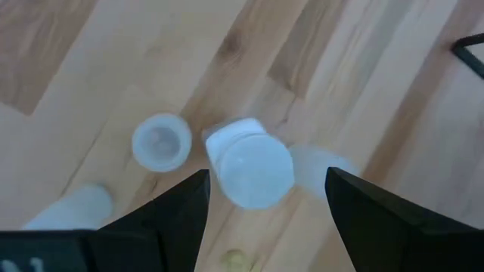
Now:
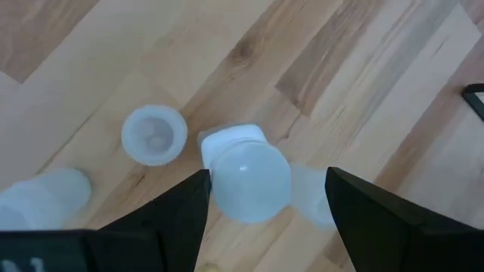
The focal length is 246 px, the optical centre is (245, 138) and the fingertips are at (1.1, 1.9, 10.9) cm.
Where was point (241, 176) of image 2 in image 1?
[245, 168]
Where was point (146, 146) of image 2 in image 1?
[156, 154]
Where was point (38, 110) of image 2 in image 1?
[51, 136]
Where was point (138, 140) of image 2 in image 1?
[148, 150]
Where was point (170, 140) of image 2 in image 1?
[177, 145]
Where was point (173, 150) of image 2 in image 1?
[181, 154]
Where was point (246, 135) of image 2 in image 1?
[246, 129]
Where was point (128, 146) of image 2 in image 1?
[139, 157]
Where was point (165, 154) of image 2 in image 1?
[174, 159]
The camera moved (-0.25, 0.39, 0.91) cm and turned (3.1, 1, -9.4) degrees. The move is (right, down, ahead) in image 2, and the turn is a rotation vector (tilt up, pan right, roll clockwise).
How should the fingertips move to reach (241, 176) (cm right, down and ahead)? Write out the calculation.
Match in image 1: (245, 168)
Lens distortion: small
Corrected for the turn = (245, 168) rotated by (-3.1, -1, 9.4) degrees = (235, 181)
Parallax in x = 235 - 241 = -6 px, too small to triangulate
Depth ≈ 11.4 cm
Right of the camera = (x - centre x) · depth / focal length = (241 - 245) · 11.4 / 246 = -0.2 cm
Down from the camera = (y - centre y) · depth / focal length = (176 - 138) · 11.4 / 246 = 1.8 cm
Offset = (right, down, depth) - fingertips = (-0.2, 1.8, 11.4) - (1.1, 1.9, 10.9) = (-1.3, -0.1, 0.5) cm
Between the fingers? yes
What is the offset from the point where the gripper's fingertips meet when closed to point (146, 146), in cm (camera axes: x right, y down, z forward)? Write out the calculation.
Match in image 1: (156, 154)
Lens distortion: small
Corrected for the turn = (156, 154) rotated by (-3.1, -1, 9.4) degrees = (148, 152)
Parallax in y = 152 - 146 = 6 px, too small to triangulate
Depth ≈ 12.4 cm
Right of the camera = (x - centre x) · depth / focal length = (146 - 245) · 12.4 / 246 = -5.0 cm
Down from the camera = (y - centre y) · depth / focal length = (146 - 138) · 12.4 / 246 = 0.4 cm
Offset = (right, down, depth) - fingertips = (-5.0, 0.4, 12.4) - (1.1, 1.9, 10.9) = (-6.1, -1.5, 1.5) cm
Between the fingers? no
